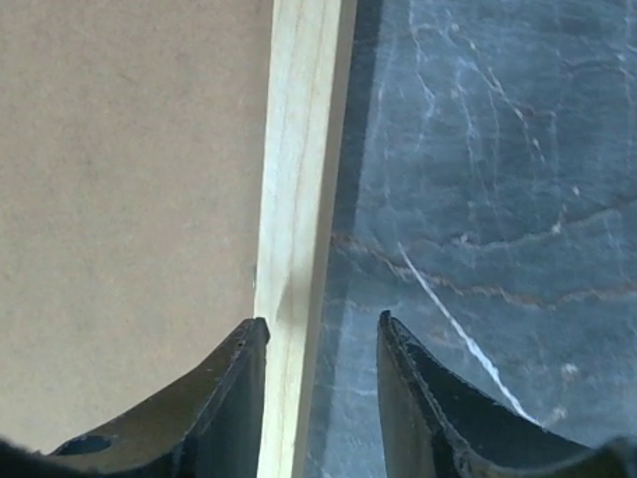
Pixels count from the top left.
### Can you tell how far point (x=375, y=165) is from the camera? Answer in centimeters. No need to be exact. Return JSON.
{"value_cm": 15}

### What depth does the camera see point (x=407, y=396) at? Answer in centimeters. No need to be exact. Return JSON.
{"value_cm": 9}

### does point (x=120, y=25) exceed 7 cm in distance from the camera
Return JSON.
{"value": true}

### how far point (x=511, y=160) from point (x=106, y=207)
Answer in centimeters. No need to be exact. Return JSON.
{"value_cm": 11}

